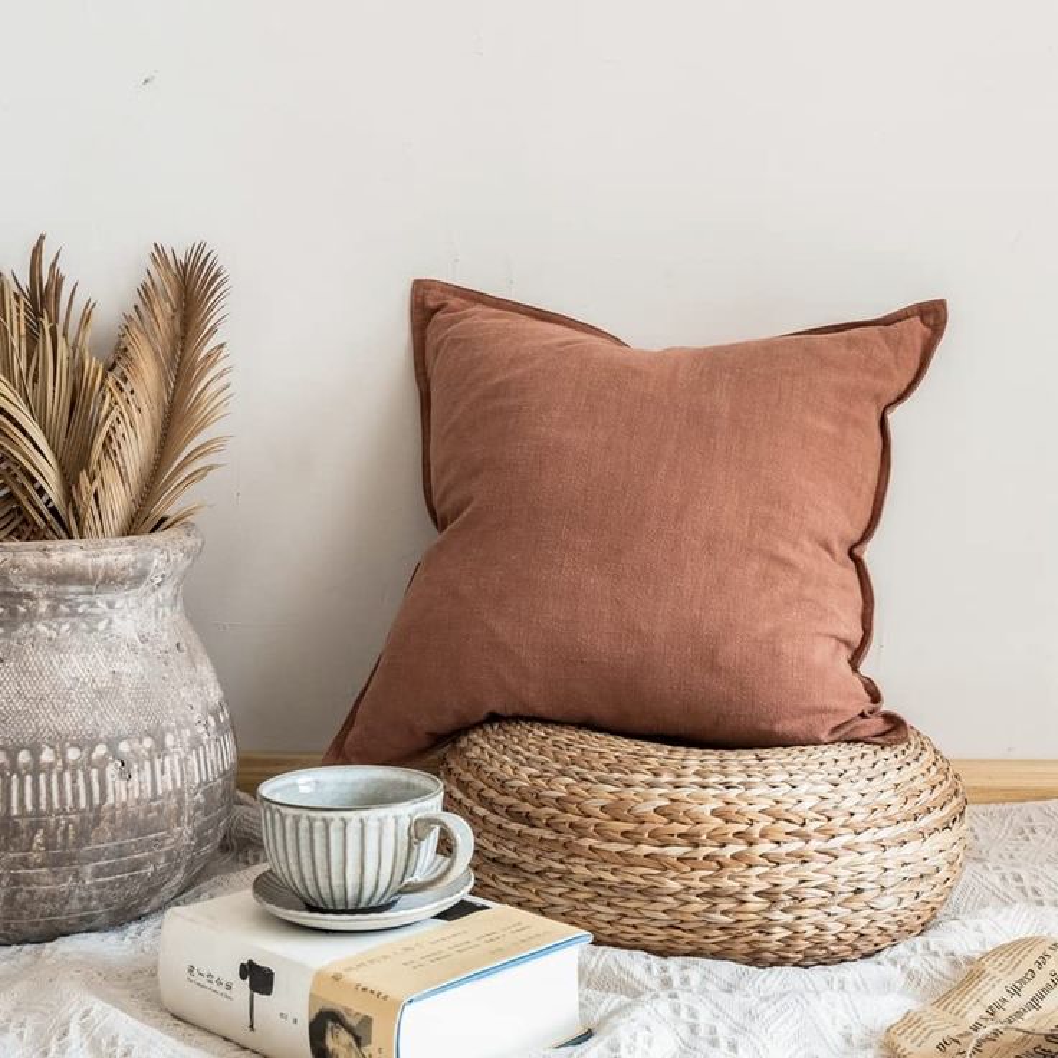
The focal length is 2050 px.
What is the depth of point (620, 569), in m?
1.648
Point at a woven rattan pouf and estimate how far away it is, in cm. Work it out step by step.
Pixel: (713, 841)
Endpoints: (450, 807), (959, 863)
Span in the image = √((959 - 450)² + (863 - 807)²) = 512 px
Actual span ≈ 37.9 cm
Depth = focal length · actual span / span in the image = 2050 · 37.9 / 512 = 151.7 cm
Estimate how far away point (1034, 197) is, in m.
1.870
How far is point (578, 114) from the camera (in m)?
1.873
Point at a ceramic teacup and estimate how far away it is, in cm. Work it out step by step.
Pixel: (358, 834)
Endpoints: (263, 825), (473, 843)
Span in the image = √((473 - 263)² + (843 - 825)²) = 211 px
Actual span ≈ 13.7 cm
Depth = focal length · actual span / span in the image = 2050 · 13.7 / 211 = 133.1 cm
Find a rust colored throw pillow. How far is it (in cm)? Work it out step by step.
Pixel: (641, 531)
Endpoints: (404, 600), (887, 462)
Span in the image = √((887 - 404)² + (600 - 462)²) = 502 px
Actual span ≈ 41.4 cm
Depth = focal length · actual span / span in the image = 2050 · 41.4 / 502 = 169.1 cm
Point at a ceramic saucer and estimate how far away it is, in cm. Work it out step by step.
Pixel: (357, 920)
Endpoints: (262, 906), (469, 891)
Span in the image = √((469 - 262)² + (906 - 891)²) = 208 px
Actual span ≈ 13.6 cm
Depth = focal length · actual span / span in the image = 2050 · 13.6 / 208 = 134.0 cm
